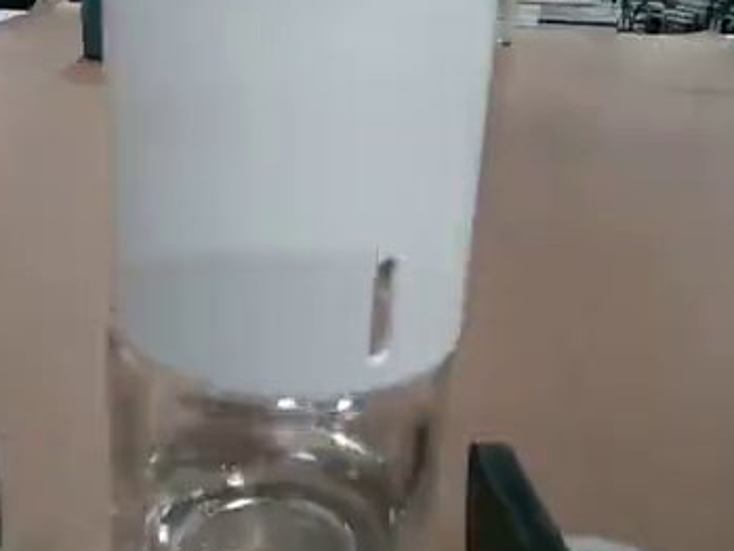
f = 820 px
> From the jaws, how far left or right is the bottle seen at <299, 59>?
11 millimeters right.
